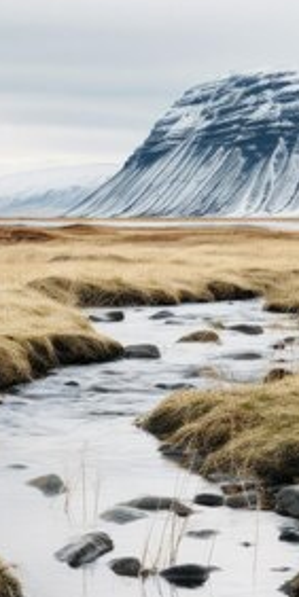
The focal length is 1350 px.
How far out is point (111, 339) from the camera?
31.3 meters

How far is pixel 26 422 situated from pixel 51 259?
3710cm

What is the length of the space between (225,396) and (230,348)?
35.1 feet

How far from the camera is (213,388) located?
22.1 metres

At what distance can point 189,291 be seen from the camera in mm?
47403

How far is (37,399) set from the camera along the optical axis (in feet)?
80.6

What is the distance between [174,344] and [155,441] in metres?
12.5

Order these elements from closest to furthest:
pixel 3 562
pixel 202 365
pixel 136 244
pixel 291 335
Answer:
pixel 3 562, pixel 202 365, pixel 291 335, pixel 136 244

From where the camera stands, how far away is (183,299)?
46519 millimetres

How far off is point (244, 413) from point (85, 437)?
253cm

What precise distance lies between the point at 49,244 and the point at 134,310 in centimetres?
3116

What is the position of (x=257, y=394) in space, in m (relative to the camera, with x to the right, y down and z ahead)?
(1.65, 1.47, 20.61)

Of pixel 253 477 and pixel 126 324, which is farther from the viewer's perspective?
pixel 126 324

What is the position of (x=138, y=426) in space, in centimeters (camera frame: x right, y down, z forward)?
(-17, 204, 2141)

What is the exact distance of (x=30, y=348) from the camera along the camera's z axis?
1116 inches

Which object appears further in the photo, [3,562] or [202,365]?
[202,365]

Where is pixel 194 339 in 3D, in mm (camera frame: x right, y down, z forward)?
(1089, 1013, 33043)

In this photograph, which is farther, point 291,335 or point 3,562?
point 291,335

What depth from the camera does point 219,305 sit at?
45.9m

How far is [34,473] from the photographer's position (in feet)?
57.7

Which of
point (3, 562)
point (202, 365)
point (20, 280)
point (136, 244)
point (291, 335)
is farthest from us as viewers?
point (136, 244)

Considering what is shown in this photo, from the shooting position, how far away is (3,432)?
67.8ft

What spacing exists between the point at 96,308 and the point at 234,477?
25.2 meters
